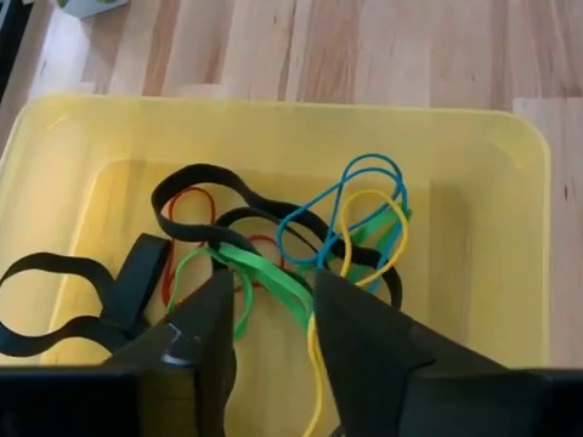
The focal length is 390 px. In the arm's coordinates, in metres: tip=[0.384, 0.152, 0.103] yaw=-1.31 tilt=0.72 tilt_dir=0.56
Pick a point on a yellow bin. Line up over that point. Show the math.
Yellow bin: at (486, 231)
Going straight down, the gripper lands at: (317, 322)
Gap right in the picture: about 0.091 m
Gap up in the picture: about 0.045 m
Picture right, in the arm's axes = (cos(yaw), sin(yaw)) = (cos(-1.31), sin(-1.31)) = (0.258, -0.966)
Picture up, in the arm's axes = (-sin(yaw), cos(yaw)) = (0.966, 0.258)
Move = gap right * picture right + gap up * picture up = 0.091 * (0.258, -0.966) + 0.045 * (0.966, 0.258) = (0.067, -0.076) m
Goal = tip + move = (0.384, 0.152) + (0.067, -0.076) = (0.451, 0.076) m
Distance to move = sqrt(0.067^2 + (-0.076)^2) = 0.101 m
Lined up before moving (within 0.02 m)? 0.101 >= 0.02, so no
